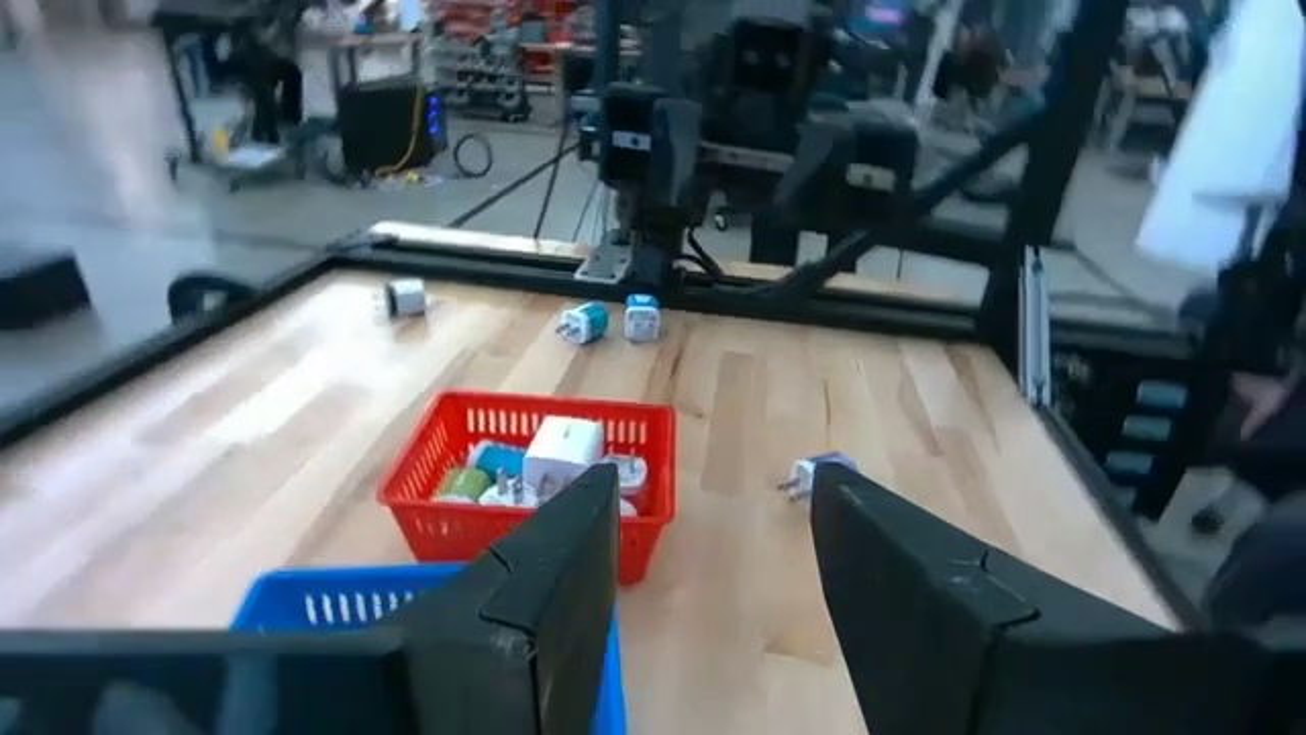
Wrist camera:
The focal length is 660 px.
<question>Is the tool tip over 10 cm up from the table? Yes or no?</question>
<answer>Yes</answer>
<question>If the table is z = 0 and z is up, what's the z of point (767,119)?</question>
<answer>23.0 cm</answer>
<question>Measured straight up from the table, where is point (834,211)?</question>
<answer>18.4 cm</answer>
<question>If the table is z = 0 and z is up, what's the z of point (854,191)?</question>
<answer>19.6 cm</answer>
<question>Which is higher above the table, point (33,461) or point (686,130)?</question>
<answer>Point (686,130)</answer>
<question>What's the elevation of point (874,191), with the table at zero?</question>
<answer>19.7 cm</answer>
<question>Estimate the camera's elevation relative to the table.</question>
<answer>28.4 cm</answer>
